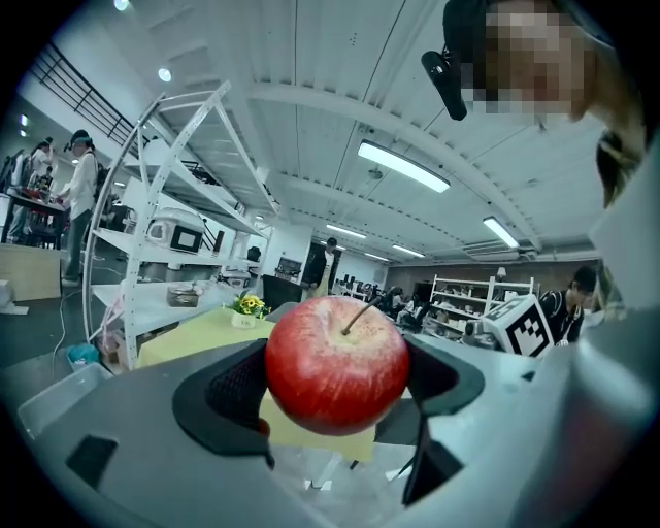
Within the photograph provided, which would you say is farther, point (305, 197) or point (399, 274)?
point (399, 274)

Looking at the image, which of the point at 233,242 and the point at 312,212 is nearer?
the point at 233,242

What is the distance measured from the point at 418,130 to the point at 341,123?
89.4cm

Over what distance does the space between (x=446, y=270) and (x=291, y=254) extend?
5703mm

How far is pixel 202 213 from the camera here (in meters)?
1.419

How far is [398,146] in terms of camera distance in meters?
1.608

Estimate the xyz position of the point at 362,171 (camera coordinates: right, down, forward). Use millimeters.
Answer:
(503, -1526, 2366)

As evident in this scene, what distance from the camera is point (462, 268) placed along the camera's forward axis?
395.4 centimetres

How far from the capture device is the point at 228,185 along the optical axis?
1.592m

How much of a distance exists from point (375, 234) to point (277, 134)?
4137 millimetres

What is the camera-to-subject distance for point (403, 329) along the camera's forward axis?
4544 millimetres

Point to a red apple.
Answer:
[337, 364]

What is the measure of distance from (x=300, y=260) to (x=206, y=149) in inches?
213.34

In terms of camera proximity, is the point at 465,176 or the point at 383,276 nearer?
the point at 465,176

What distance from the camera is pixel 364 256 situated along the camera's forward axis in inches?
243.93

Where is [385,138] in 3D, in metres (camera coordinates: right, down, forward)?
(0.652, -1.536, 1.569)

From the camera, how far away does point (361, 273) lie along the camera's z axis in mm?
6112

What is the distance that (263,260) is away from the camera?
2.354 metres
